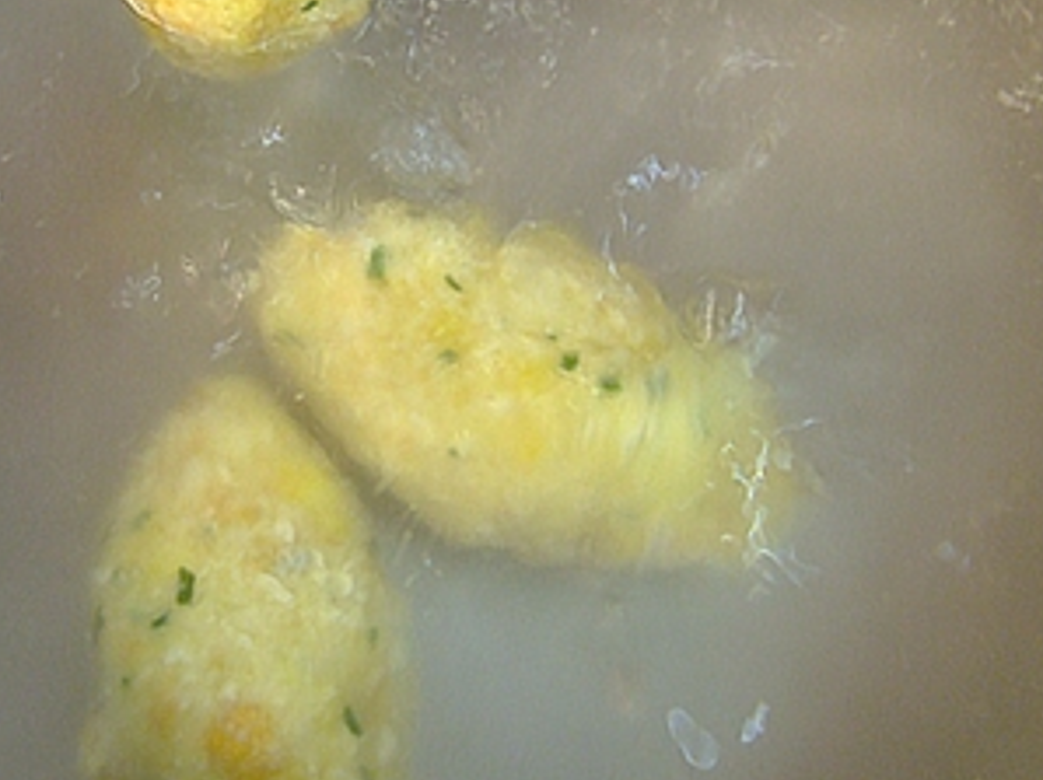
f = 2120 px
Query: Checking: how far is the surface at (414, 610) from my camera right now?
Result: 25.3 cm
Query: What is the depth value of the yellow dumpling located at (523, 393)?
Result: 24.9 cm
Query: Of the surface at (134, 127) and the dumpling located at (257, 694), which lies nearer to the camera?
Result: The dumpling located at (257, 694)
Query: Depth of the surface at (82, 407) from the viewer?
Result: 26.0 cm
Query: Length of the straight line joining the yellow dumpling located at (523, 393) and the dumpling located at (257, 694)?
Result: 4.7 cm
